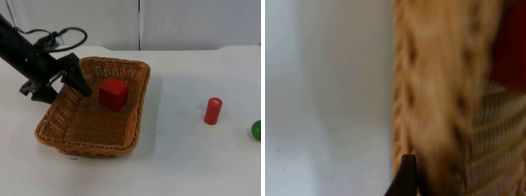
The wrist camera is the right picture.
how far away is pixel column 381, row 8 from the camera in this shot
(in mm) 138 mm.
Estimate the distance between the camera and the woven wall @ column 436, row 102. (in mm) 114 mm.
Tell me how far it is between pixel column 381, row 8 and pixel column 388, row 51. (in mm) 24 mm.
